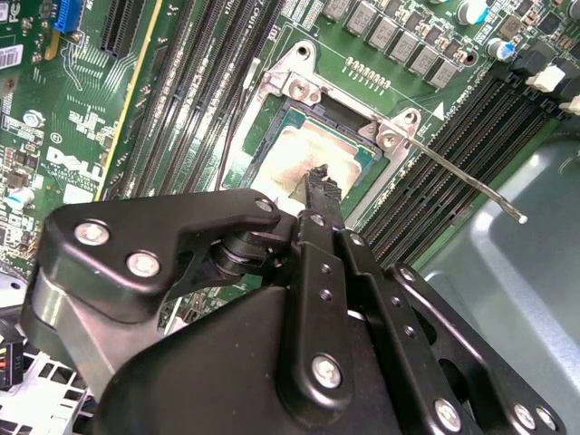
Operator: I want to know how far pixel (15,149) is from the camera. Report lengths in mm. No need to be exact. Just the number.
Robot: 168
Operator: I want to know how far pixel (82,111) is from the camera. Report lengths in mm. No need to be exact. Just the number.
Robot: 159
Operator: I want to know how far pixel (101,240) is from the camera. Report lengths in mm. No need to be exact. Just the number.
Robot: 70
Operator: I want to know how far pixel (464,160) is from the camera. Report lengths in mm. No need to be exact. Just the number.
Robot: 172
